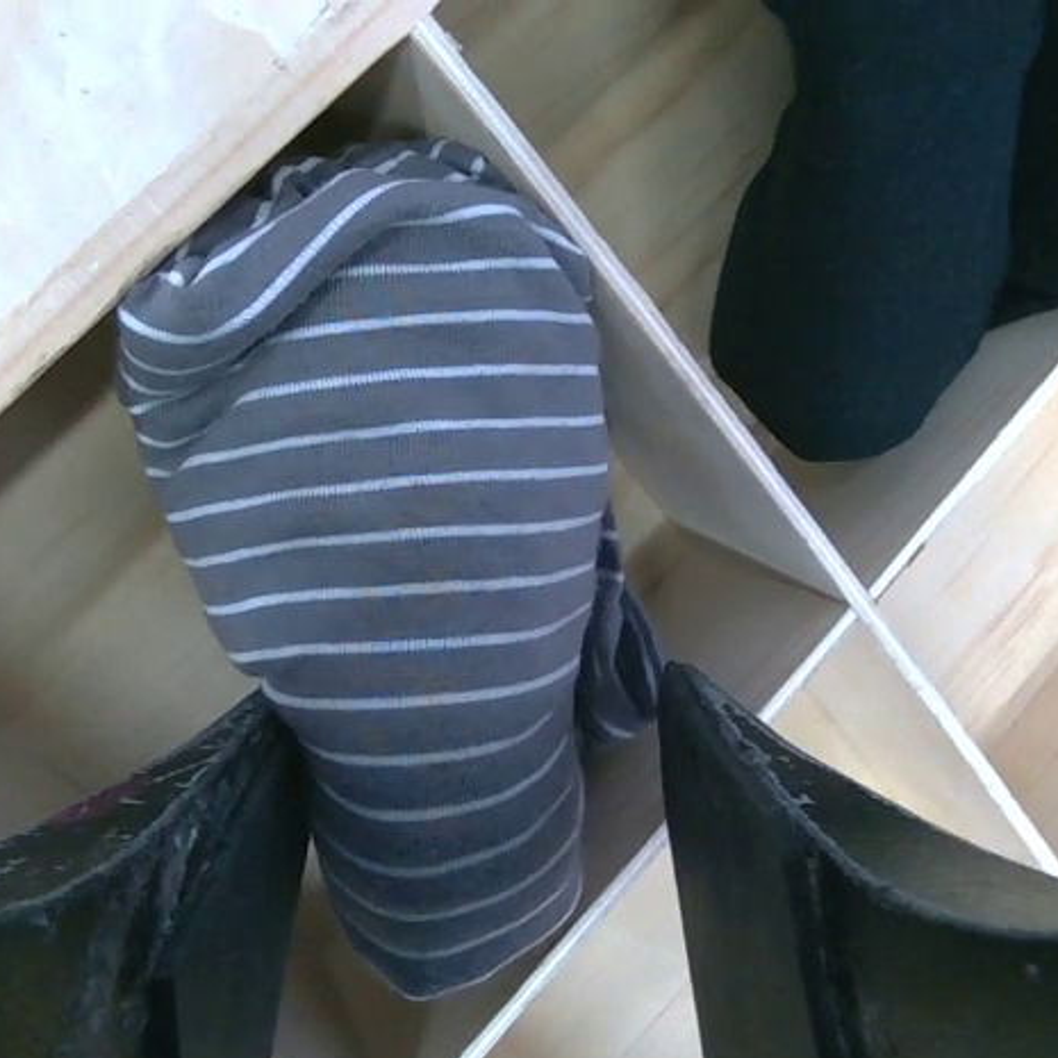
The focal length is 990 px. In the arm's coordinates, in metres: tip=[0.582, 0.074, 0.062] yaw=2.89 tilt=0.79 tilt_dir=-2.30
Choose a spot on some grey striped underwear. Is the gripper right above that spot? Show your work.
Grey striped underwear: pixel (365, 392)
Where the gripper would land: (491, 688)
Offset right in the image ≈ -0.026 m
Offset up in the image ≈ 0.045 m
Image right, in the arm's axes = (cos(yaw), sin(yaw)) = (cos(2.89), sin(2.89)) = (-0.969, 0.249)
Image up, in the arm's axes = (-sin(yaw), cos(yaw)) = (-0.249, -0.969)
Move = offset right × image right + offset up × image up = -0.026 × (-0.969, 0.249) + 0.045 × (-0.249, -0.969) = (0.014, -0.050) m
Goal = tip + move = (0.582, 0.074) + (0.014, -0.050) = (0.596, 0.024) m
Distance to move = √(0.014² + (-0.050)²) = 0.052 m
Lined up (within 0.02 m)? 0.052 ≥ 0.02, so no
